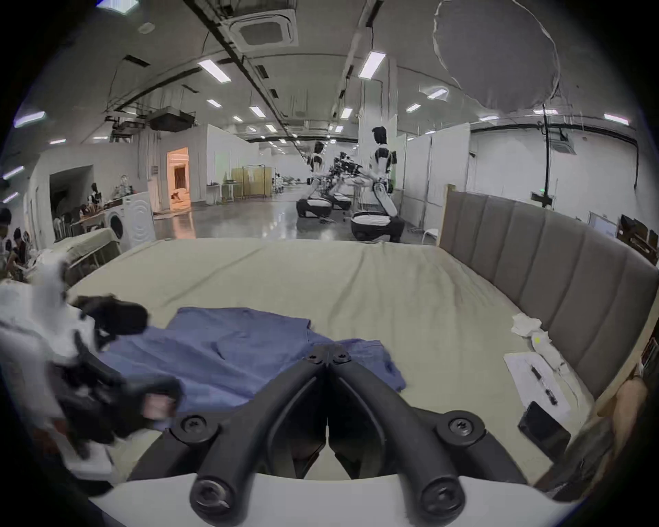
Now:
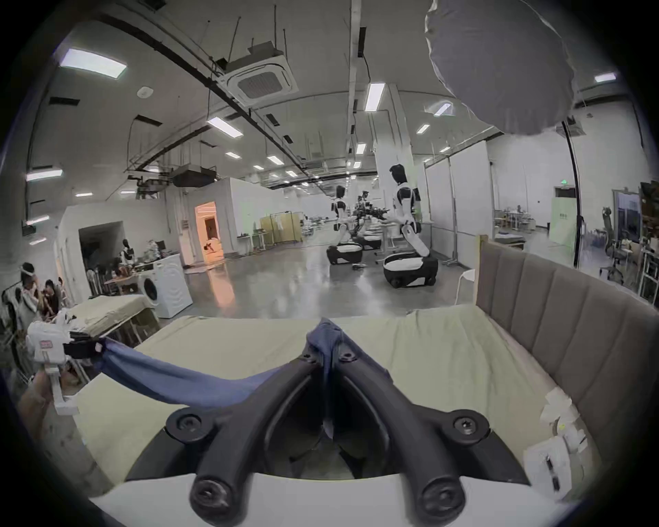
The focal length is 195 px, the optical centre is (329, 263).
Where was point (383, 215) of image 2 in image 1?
[358, 169]
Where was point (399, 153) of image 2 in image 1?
[384, 123]
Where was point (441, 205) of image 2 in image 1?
[416, 177]
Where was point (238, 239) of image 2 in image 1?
[207, 188]
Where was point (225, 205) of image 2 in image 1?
[198, 152]
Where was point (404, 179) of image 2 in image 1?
[384, 141]
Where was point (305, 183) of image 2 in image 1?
[282, 140]
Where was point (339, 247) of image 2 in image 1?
[309, 200]
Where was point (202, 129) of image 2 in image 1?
[191, 71]
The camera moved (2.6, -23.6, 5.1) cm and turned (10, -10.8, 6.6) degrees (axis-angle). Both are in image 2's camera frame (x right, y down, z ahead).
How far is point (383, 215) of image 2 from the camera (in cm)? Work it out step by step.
Match in image 1: (358, 169)
Lens distortion: too large to triangulate
Depth ≈ 213.2 cm
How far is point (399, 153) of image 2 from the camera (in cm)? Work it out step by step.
Match in image 1: (384, 123)
Lens distortion: too large to triangulate
Depth ≈ 490.0 cm
